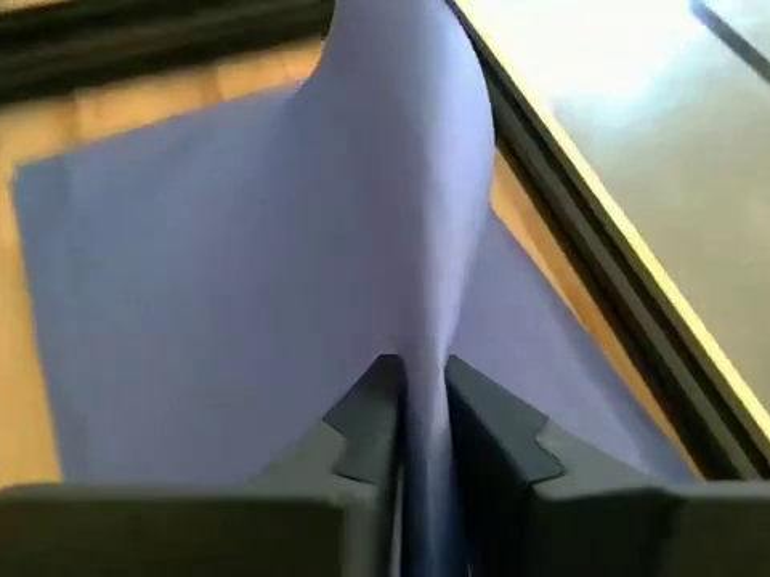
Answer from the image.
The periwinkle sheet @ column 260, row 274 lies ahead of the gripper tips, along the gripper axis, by 14.0 centimetres.
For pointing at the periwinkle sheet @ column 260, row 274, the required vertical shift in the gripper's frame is down.
